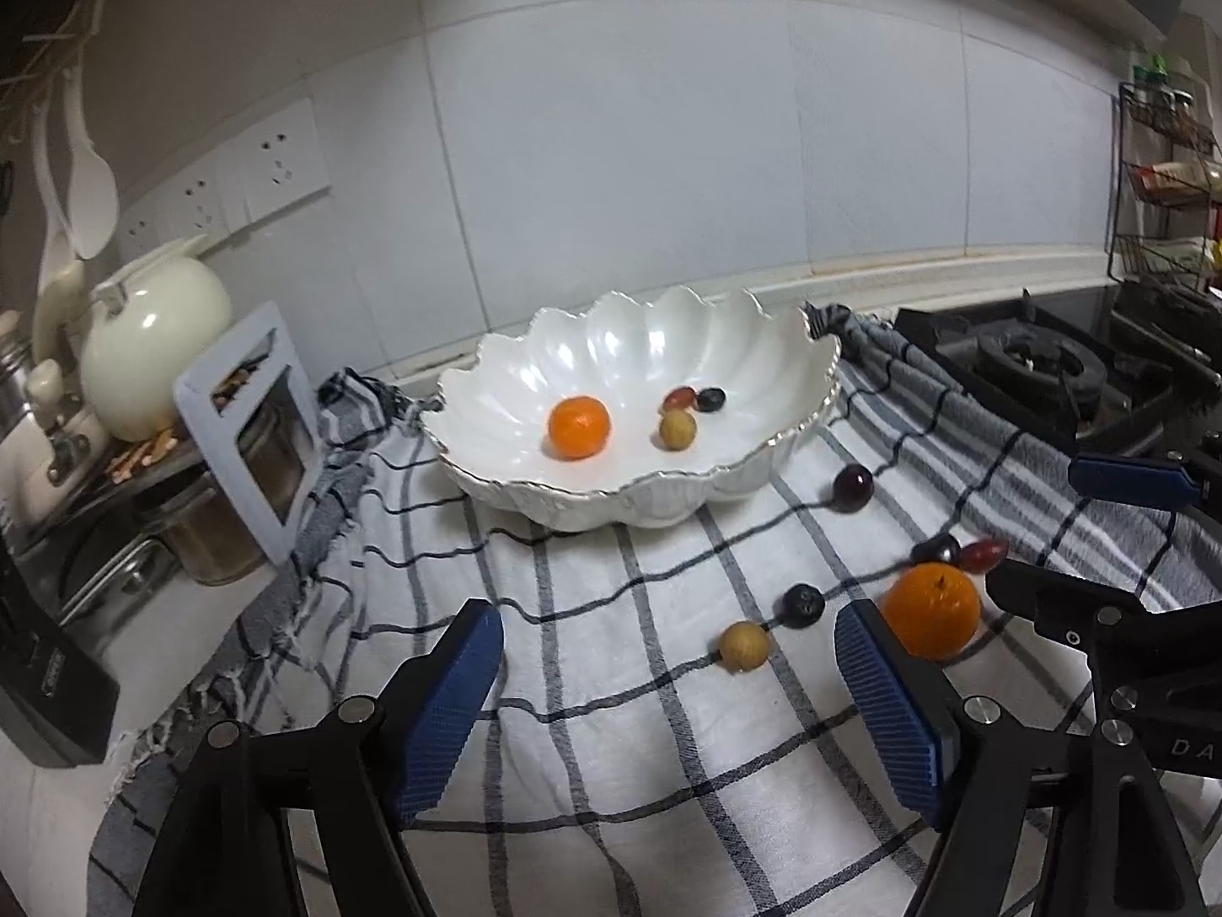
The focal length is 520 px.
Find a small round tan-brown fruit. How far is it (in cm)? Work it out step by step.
Position in the image: (747, 642)
Edges: (719, 652), (770, 638)
Size in the image = sqrt((770 - 719)^2 + (652 - 638)^2) = 53 px
Actual size ≈ 2.3 cm
Depth = focal length * actual size / size in the image = 520 * 2.3 / 53 = 22.6 cm
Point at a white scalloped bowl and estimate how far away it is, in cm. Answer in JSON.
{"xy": [624, 353], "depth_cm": 45.0}
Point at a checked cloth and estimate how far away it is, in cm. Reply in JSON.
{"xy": [643, 814], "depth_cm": 17.3}
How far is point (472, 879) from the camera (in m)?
0.150
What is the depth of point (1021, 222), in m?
0.558
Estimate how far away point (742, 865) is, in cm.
15.2
